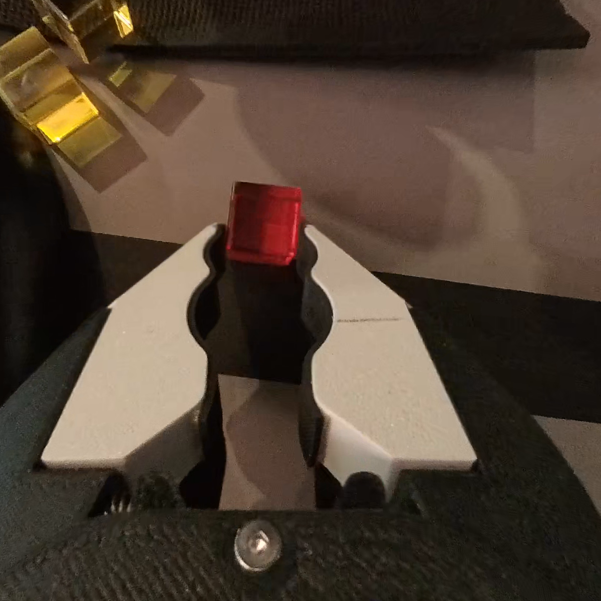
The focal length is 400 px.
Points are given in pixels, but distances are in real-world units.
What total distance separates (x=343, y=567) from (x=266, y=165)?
0.462ft

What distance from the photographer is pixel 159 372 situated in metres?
0.08

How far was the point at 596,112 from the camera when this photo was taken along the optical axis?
180 mm

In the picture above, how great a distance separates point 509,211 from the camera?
0.17 metres

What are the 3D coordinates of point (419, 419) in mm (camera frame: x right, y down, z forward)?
(20, 20, 74)

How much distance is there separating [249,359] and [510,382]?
104 millimetres

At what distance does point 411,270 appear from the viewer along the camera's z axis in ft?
0.55

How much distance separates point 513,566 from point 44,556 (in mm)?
58

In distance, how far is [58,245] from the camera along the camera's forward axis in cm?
14.0

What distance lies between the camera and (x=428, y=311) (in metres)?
0.17

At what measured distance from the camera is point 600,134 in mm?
180

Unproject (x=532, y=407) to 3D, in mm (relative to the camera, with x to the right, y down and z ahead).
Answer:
(90, 40, 174)

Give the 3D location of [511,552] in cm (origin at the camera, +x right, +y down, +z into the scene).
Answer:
(2.7, 3.2, 5.9)

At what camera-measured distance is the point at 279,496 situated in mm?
160

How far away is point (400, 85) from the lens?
6.62 inches
